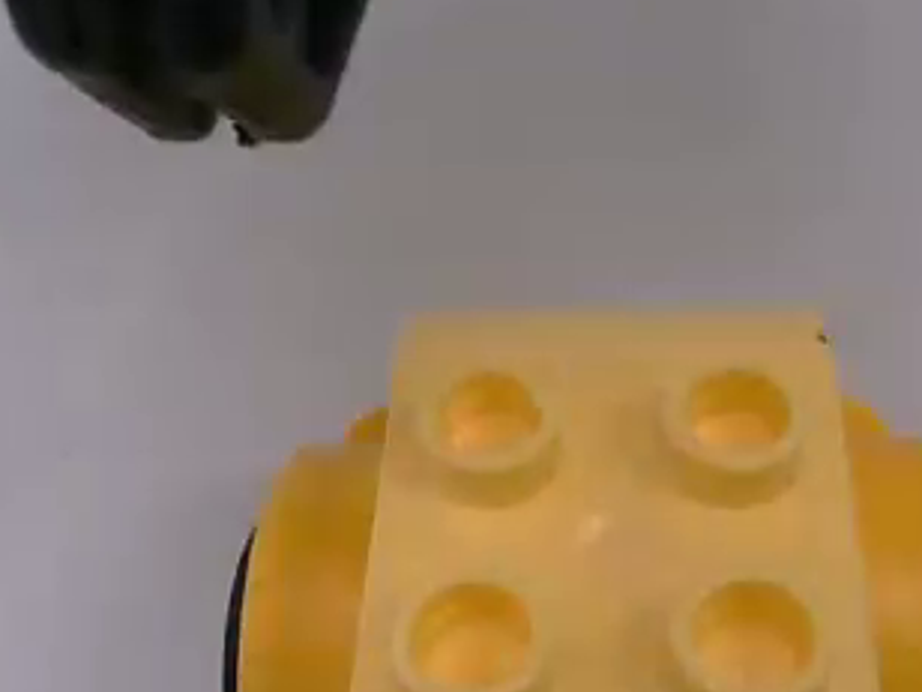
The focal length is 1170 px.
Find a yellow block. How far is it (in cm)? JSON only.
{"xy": [615, 666], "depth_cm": 7.4}
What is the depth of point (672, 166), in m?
0.16
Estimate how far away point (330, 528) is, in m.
0.09
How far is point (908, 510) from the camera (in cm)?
8.8
